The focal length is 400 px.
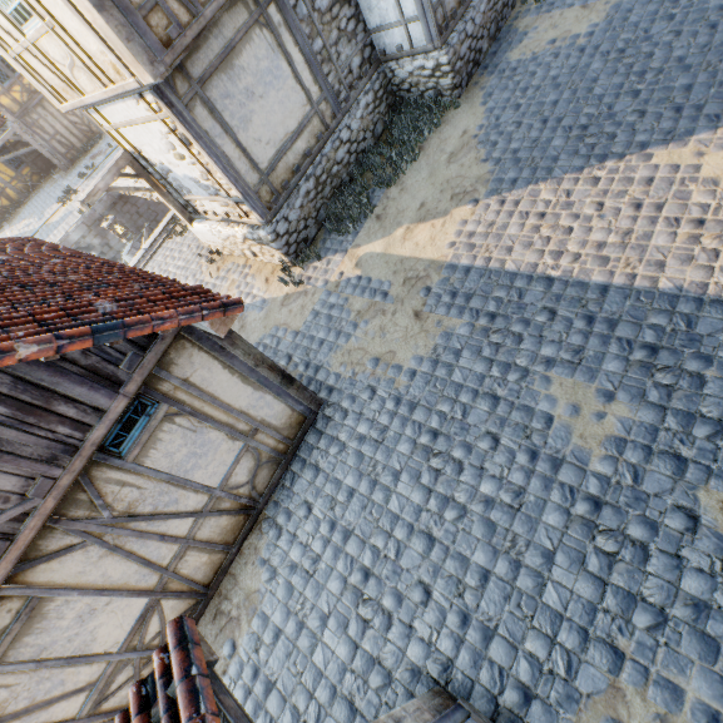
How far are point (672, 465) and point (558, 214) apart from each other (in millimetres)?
4019

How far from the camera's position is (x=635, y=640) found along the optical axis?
379cm

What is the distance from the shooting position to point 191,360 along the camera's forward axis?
182 inches

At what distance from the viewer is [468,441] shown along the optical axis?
5.34 m

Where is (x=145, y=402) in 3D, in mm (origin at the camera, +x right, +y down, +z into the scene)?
(-2370, 452, 4355)

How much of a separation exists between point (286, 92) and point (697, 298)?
762cm

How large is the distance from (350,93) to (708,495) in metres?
9.48

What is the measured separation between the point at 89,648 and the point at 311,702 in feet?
8.73

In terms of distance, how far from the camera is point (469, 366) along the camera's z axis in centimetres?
584

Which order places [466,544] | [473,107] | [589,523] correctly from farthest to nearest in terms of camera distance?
[473,107]
[466,544]
[589,523]

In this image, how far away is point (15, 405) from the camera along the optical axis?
10.7ft

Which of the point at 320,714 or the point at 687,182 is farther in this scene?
the point at 687,182

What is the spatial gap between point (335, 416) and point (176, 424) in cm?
250

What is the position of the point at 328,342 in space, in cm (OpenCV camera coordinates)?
(-60, -35, 729)

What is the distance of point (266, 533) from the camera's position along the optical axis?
19.7 feet

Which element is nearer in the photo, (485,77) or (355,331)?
(355,331)

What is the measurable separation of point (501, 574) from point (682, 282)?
13.8 feet

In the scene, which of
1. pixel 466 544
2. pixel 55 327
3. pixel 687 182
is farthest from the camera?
pixel 687 182

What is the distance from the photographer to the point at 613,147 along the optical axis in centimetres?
655

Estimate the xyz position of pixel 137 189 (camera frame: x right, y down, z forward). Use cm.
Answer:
(-495, -379, 871)

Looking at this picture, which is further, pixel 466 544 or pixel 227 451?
pixel 227 451

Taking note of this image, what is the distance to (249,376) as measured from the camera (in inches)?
210

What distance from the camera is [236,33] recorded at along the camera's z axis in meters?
6.69
